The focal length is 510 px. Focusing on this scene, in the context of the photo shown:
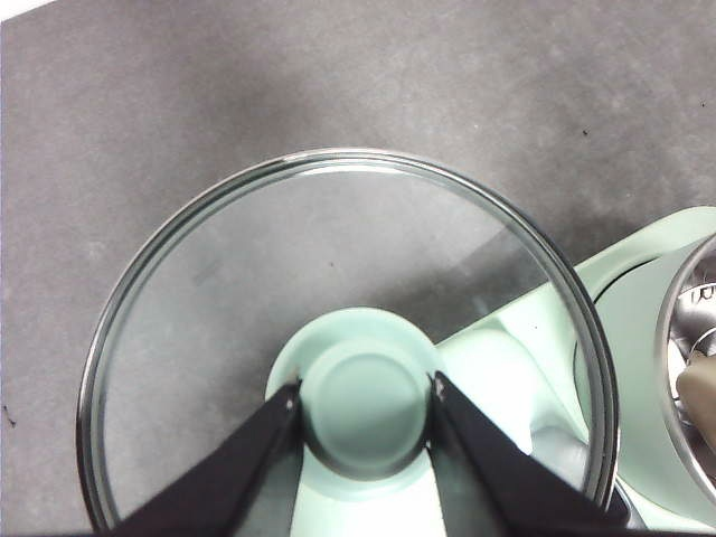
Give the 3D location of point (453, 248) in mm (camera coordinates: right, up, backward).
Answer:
(65, 15, -376)

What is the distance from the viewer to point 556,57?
413 millimetres

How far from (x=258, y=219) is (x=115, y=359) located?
229 mm

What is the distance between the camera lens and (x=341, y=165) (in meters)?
0.164

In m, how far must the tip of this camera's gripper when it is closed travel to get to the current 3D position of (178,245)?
0.079

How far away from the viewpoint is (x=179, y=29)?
402mm

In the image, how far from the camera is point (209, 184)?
37.6 cm

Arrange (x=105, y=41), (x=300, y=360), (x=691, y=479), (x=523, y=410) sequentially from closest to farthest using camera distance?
(x=300, y=360) < (x=691, y=479) < (x=523, y=410) < (x=105, y=41)

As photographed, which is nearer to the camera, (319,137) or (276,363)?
(276,363)

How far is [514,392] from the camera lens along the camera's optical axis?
10.57 inches

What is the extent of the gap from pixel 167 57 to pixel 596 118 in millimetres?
339

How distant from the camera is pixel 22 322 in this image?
0.347 m

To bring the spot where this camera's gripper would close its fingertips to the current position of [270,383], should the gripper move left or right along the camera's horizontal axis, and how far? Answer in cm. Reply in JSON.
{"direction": "left", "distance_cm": 2.6}

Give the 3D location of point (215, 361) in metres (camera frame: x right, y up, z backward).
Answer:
(-0.104, -0.064, -0.350)

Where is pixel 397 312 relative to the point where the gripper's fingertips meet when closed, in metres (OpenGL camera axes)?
(0.021, -0.002, -0.240)

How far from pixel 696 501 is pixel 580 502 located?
0.680 feet

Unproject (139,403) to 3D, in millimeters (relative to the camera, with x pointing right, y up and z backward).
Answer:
(-152, -90, -341)

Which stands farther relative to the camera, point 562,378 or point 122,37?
point 122,37

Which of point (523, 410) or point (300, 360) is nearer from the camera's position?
point (300, 360)

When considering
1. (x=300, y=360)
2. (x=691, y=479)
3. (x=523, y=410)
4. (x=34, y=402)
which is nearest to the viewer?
(x=300, y=360)

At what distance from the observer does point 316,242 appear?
37.2 centimetres

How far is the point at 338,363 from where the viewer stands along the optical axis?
0.368 feet

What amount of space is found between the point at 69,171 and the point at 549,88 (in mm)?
371

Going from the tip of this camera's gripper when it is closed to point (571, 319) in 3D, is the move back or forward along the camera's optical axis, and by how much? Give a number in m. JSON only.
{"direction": "forward", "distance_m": 0.036}

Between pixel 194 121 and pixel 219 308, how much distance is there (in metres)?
0.145

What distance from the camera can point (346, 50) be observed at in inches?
16.00

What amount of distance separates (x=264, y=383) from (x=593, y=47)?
0.370 m
